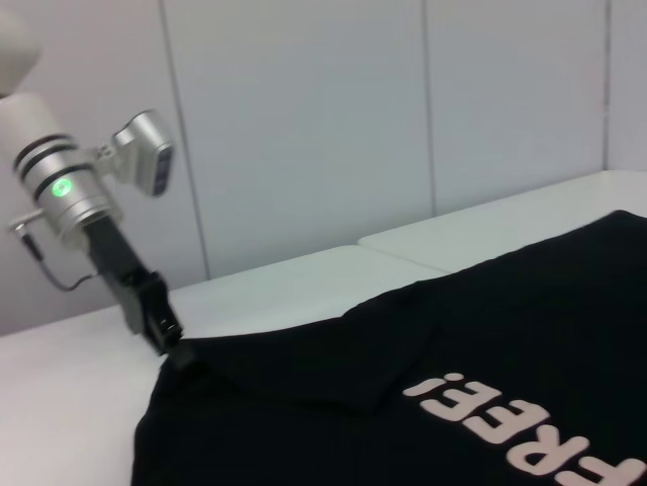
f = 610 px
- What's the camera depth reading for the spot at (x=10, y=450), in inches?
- 18.5 inches.
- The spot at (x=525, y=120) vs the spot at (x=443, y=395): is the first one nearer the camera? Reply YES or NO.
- NO.
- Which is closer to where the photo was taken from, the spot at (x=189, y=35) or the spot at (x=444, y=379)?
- The spot at (x=444, y=379).
